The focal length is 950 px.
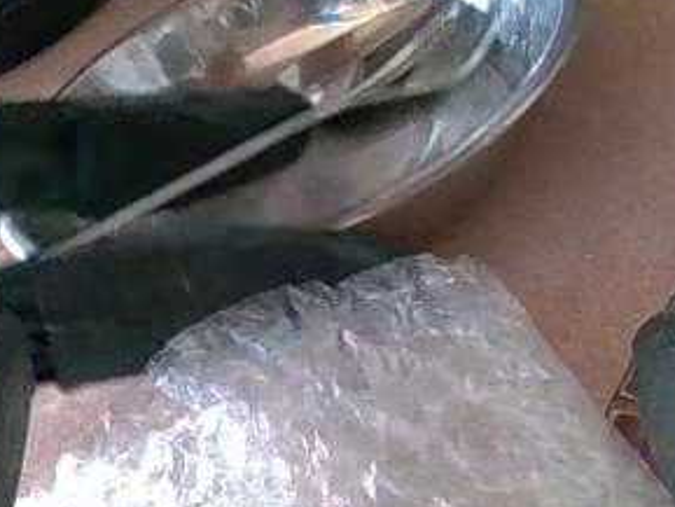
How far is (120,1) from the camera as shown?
0.43 metres

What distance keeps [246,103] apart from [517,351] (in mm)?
97

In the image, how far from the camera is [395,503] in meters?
0.13

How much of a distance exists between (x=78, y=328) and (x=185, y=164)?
6.9 centimetres

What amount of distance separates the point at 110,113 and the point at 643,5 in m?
0.16

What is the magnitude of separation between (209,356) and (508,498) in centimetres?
5.9

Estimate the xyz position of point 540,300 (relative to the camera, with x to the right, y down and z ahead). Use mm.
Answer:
(43, 10, 200)

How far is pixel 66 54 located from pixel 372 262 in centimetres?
28.7

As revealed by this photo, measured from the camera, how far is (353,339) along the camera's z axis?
158 mm

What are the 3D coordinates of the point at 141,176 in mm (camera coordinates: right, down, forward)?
(-46, -18, 217)

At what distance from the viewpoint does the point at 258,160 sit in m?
0.22

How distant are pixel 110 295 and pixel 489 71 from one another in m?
0.13

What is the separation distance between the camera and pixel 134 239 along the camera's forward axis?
16.1 centimetres

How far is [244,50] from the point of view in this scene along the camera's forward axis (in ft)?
1.02

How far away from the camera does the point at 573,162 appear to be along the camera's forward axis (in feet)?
0.76

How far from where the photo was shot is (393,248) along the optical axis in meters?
0.18

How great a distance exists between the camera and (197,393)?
0.16 m

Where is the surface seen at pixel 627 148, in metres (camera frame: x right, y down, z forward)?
(0.069, -0.025, 0.230)
